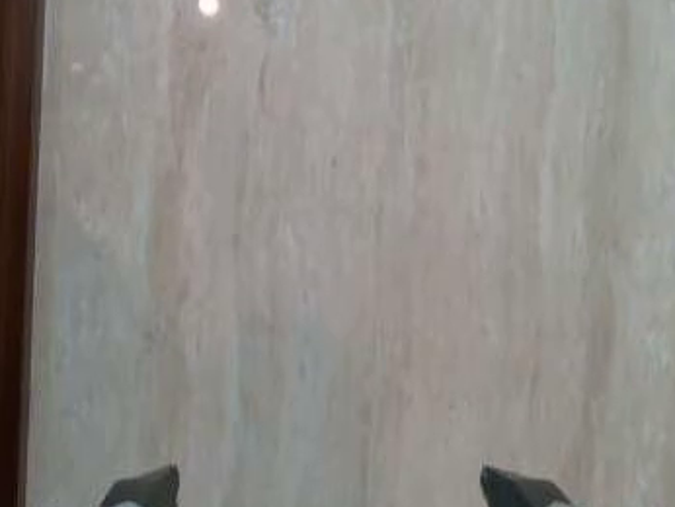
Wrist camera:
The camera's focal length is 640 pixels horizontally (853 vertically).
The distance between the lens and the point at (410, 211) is 47.8 centimetres.
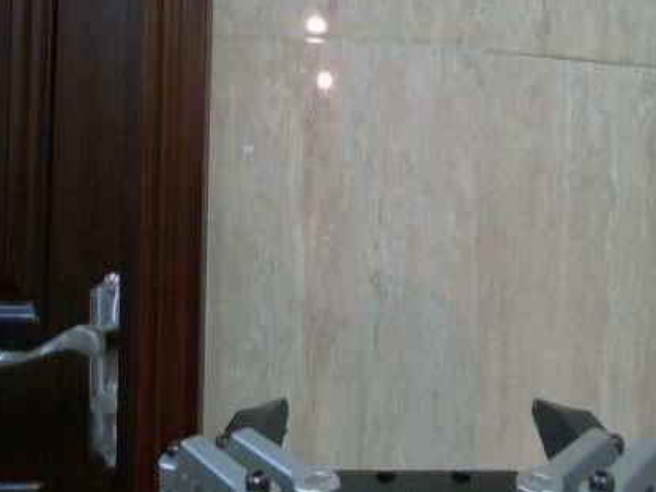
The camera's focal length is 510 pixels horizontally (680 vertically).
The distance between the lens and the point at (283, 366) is 47.0 centimetres.
